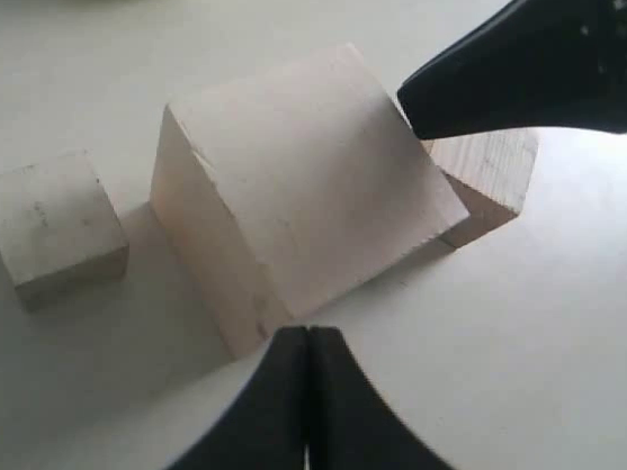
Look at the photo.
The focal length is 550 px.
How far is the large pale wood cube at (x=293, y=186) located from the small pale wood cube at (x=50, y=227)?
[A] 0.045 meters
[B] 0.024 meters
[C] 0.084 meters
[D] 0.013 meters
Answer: [C]
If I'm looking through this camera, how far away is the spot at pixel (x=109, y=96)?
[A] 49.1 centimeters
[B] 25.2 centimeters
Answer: [B]
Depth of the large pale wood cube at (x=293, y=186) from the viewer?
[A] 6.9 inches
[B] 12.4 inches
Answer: [A]
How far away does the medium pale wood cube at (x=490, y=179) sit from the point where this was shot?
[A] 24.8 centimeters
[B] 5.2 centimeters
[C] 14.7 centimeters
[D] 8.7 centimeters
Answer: [A]
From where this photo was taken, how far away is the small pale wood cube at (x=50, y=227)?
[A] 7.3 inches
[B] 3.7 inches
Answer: [A]
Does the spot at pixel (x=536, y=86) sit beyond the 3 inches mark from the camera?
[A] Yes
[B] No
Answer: [A]
